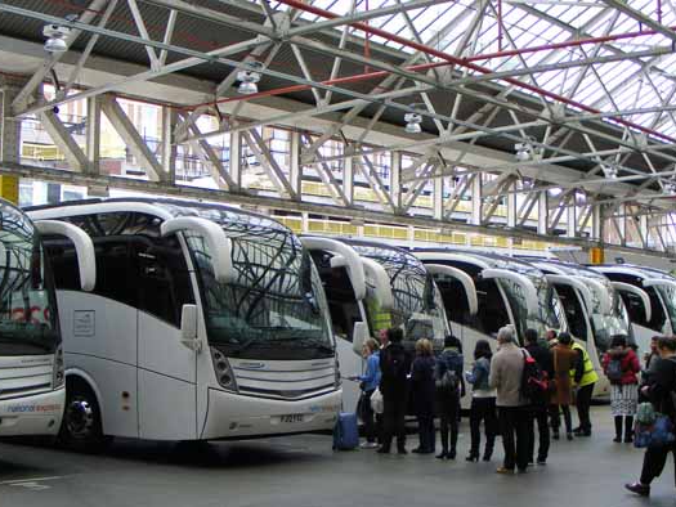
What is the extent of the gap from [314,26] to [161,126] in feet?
27.8

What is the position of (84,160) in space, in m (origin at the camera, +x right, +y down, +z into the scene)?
(-4.68, -1.72, 20.85)

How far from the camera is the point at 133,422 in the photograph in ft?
38.6

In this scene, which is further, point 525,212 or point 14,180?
point 525,212

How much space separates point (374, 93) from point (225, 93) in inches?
120

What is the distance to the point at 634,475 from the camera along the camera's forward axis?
37.0ft

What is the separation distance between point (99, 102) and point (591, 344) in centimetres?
1035

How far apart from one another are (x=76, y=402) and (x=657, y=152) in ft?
59.6

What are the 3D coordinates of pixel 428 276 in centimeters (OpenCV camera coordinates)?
(130, 33, 1632)

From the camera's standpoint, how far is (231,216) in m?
12.3

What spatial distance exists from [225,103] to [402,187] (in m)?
9.19

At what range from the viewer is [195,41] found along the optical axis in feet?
64.4

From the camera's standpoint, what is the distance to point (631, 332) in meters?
22.5

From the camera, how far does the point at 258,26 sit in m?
15.4

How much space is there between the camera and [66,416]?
12696 millimetres

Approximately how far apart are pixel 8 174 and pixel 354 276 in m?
8.57

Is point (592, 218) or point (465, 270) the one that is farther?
point (592, 218)

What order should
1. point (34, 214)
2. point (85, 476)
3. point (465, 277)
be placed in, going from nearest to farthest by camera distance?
point (85, 476), point (34, 214), point (465, 277)

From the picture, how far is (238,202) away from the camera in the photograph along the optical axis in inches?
948

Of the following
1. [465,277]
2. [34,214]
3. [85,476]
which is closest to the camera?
[85,476]

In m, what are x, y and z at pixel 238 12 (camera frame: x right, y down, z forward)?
(-1.65, -4.01, 18.76)

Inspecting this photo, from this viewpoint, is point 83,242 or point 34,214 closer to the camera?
point 83,242

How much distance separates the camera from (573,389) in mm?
16295
